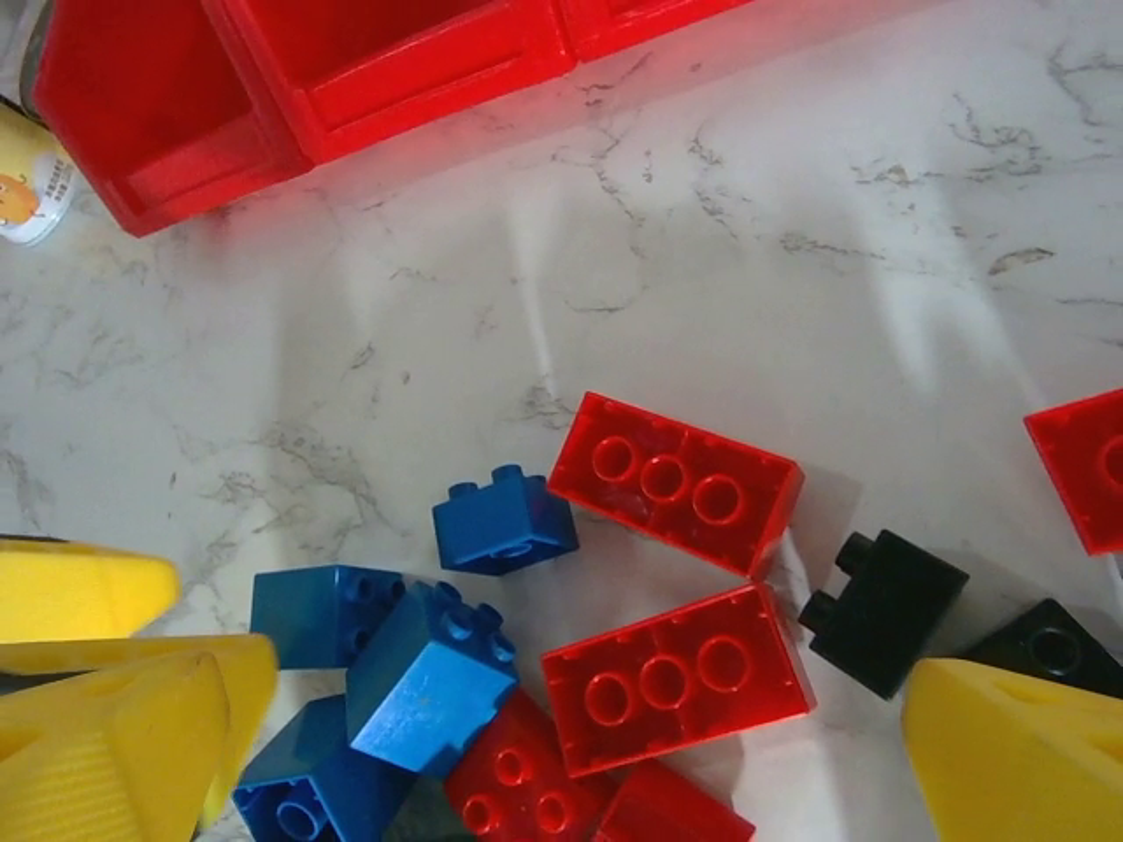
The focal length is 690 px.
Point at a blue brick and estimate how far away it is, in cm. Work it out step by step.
Location: (318, 613)
Edge pixels: (325, 567), (329, 667)
Size in pixels = √((329 - 325)² + (667 - 567)²) = 100 px
Physical size ≈ 3.0 cm
Distance from the camera = focal length · physical size / size in pixels = 690 · 3.0 / 100 = 20.7 cm
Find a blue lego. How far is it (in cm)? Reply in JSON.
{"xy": [504, 527], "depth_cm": 19.4}
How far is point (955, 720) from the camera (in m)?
0.083
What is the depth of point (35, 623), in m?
0.204
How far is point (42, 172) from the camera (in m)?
0.415
